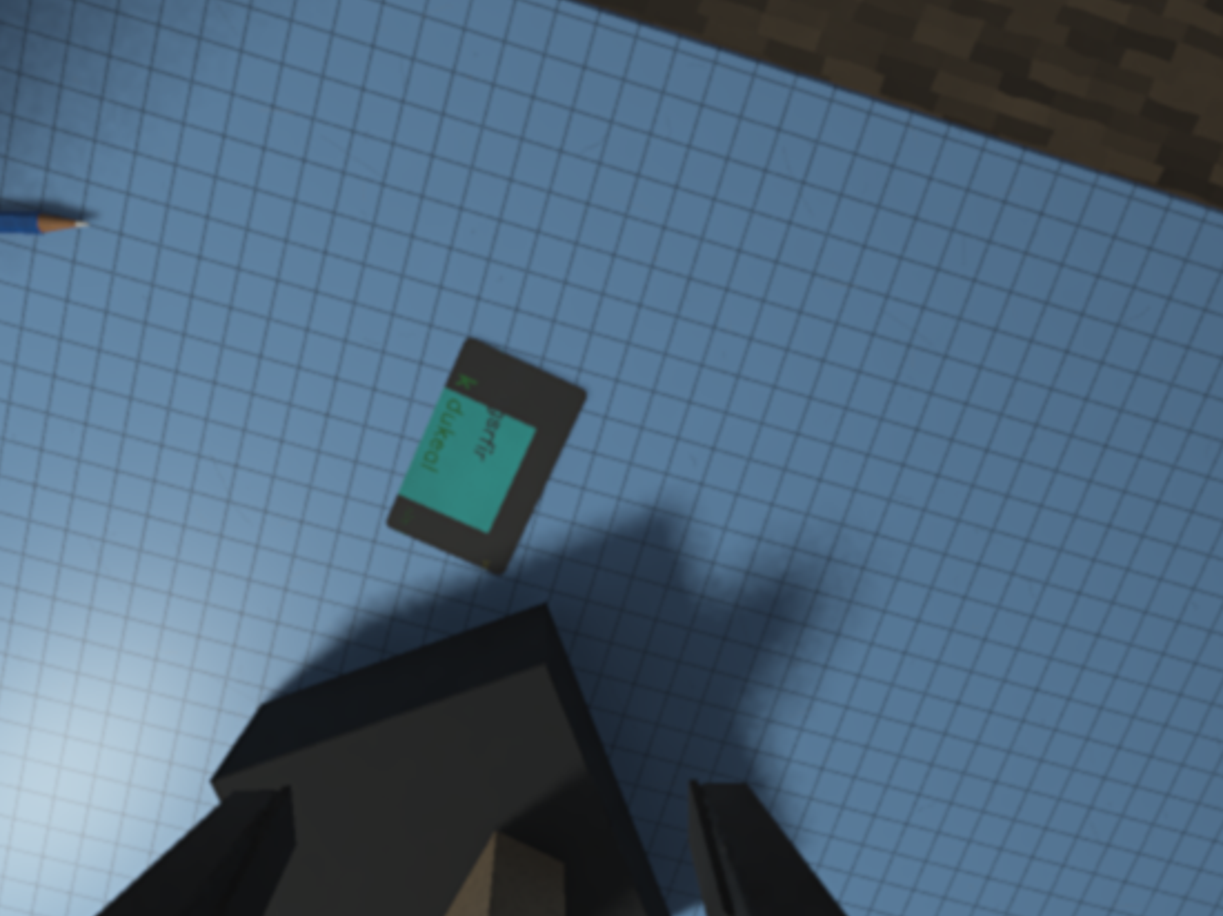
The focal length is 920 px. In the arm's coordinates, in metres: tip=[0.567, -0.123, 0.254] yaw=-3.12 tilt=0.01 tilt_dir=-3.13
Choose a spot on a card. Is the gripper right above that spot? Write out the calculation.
Card: at (485, 456)
Going straight down, the gripper lands at: (528, 452)
Error right in the image ≈ -0.017 m
Error up in the image ≈ -0.002 m
Image right, in the arm's axes = (cos(yaw), sin(yaw)) = (cos(-3.12), sin(-3.12)) = (-1.000, -0.022)
Image up, in the arm's axes = (-sin(yaw), cos(yaw)) = (0.022, -1.000)
Move = error right × image right + error up × image up = -0.017 × (-1.000, -0.022) + (-0.002) × (0.022, -1.000) = (0.017, 0.002) m
Target = tip + move = (0.567, -0.123) + (0.017, 0.002) = (0.584, -0.121) m
Distance to move = √(0.017² + 0.002²) = 0.017 m
Lined up (within 0.02 m)? 0.017 < 0.02, so yes
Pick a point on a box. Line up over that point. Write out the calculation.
Box: at (432, 808)
Going straight down, the gripper lands at: (528, 452)
Error right in the image ≈ -0.038 m
Error up in the image ≈ -0.121 m
Image right, in the arm's axes = (cos(yaw), sin(yaw)) = (cos(-3.12), sin(-3.12)) = (-1.000, -0.022)
Image up, in the arm's axes = (-sin(yaw), cos(yaw)) = (0.022, -1.000)
Move = error right × image right + error up × image up = -0.038 × (-1.000, -0.022) + (-0.121) × (0.022, -1.000) = (0.035, 0.122) m
Target = tip + move = (0.567, -0.123) + (0.035, 0.122) = (0.602, -0.001) m
Distance to move = √(0.035² + 0.122²) = 0.127 m
Lined up before the move (within 0.02 m)? 0.127 ≥ 0.02, so no
